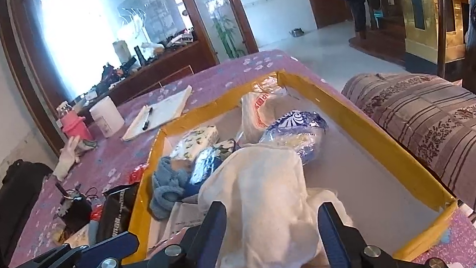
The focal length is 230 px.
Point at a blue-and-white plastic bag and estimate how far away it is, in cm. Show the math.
Pixel: (297, 129)
Endpoints: (274, 121), (321, 144)
Size in pixels = sqrt((321 - 274)^2 + (144 - 121)^2) = 52 px
Physical size ≈ 4.9 cm
Depth = focal length * physical size / size in pixels = 230 * 4.9 / 52 = 21.7 cm
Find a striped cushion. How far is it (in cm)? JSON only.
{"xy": [448, 133], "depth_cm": 41.0}
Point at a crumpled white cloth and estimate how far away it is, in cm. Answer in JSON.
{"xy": [267, 196], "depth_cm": 12.9}
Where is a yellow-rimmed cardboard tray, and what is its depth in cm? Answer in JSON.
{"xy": [396, 151], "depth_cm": 14.3}
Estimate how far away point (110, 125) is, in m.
0.57
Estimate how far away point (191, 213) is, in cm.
19.3
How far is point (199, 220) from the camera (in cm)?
18.6
